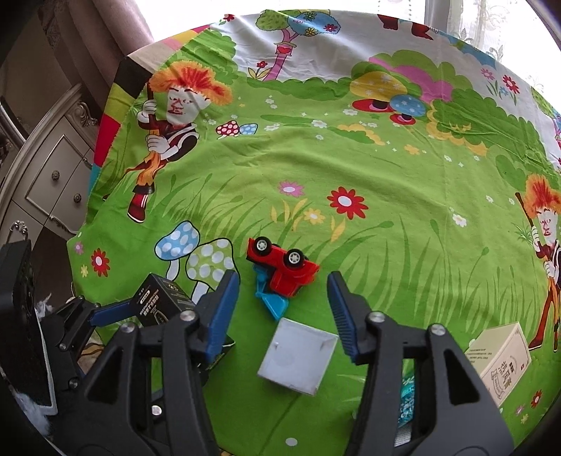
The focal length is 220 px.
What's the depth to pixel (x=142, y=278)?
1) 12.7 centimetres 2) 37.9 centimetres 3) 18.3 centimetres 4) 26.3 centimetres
3
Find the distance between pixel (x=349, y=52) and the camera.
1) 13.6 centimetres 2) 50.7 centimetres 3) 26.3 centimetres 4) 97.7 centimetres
3
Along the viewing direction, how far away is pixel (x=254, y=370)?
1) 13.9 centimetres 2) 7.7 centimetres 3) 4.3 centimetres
1
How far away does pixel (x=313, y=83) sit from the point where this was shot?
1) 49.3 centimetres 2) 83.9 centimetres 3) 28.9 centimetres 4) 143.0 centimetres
3
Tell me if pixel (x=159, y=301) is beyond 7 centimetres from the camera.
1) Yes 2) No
1
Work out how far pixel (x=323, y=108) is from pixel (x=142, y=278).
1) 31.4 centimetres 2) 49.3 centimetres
1
